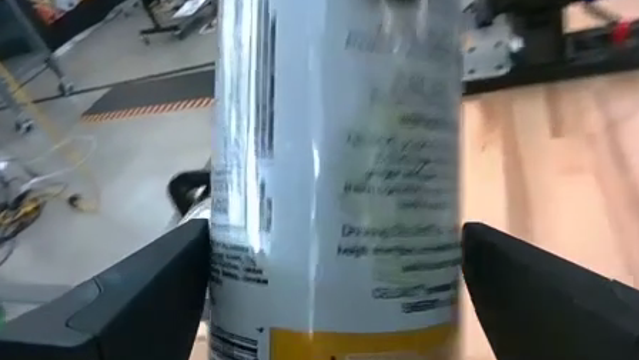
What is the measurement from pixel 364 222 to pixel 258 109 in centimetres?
2.7

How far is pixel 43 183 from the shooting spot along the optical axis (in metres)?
2.717

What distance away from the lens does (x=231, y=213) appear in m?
0.086

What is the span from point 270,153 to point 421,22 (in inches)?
1.46

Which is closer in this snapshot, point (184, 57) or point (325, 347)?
point (325, 347)

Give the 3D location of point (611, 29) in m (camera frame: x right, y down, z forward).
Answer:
(0.318, -0.165, 0.511)

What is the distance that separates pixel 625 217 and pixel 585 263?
53 millimetres

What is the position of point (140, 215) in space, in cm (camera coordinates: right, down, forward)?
(-84.1, 16.3, 212.9)

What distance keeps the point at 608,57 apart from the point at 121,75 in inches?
150.38

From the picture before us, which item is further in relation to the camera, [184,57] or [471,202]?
[184,57]

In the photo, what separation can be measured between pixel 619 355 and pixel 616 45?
526 mm

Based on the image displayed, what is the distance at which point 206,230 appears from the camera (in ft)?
0.327

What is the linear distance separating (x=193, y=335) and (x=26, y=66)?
15.276 ft

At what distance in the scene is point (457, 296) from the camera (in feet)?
0.310

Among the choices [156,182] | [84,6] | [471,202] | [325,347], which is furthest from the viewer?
[84,6]

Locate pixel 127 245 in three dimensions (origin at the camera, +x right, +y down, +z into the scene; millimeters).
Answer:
(-843, 284, 1994)

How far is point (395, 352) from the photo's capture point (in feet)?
0.270

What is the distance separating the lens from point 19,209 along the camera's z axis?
8.390 feet

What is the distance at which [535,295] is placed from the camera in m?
0.081

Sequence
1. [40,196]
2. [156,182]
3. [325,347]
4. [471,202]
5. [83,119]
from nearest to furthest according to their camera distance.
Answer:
1. [325,347]
2. [471,202]
3. [156,182]
4. [40,196]
5. [83,119]

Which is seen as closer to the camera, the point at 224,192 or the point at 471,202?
the point at 224,192

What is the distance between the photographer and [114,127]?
2.977 metres

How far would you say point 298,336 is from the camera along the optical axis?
0.263ft
